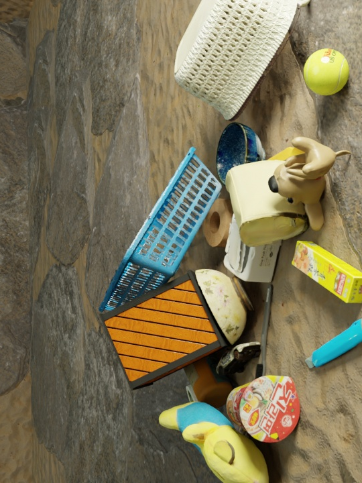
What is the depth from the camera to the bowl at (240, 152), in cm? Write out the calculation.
Opposite edges: (216, 168), (261, 142)
Real span across the line of sight ≈ 9.1 cm
Span in pixels = √((261 − 216)² + (168 − 142)²) = 52 px
Focal length ≈ 620 px
Distance from the camera = focal length × real span / span in pixels = 620 × 9.1 / 52 = 108.5 cm
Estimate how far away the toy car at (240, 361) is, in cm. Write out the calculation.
Opposite edges: (219, 374), (258, 342)
Real span across the line of sight ≈ 9.0 cm
Span in pixels = √((258 − 219)² + (374 − 342)²) = 50 px
Distance from the camera = focal length × real span / span in pixels = 620 × 9.0 / 50 = 111.6 cm
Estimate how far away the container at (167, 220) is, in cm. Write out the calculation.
Opposite edges: (197, 156), (102, 312)
Real span across the line of sight ≈ 35.5 cm
Span in pixels = √((197 − 102)² + (312 − 156)²) = 183 px
Distance from the camera = focal length × real span / span in pixels = 620 × 35.5 / 183 = 120.3 cm
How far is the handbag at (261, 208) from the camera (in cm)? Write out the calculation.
Opposite edges: (254, 161), (277, 241)
Real span across the line of sight ≈ 13.1 cm
Span in pixels = √((277 − 254)² + (241 − 161)²) = 83 px
Distance from the camera = focal length × real span / span in pixels = 620 × 13.1 / 83 = 97.9 cm
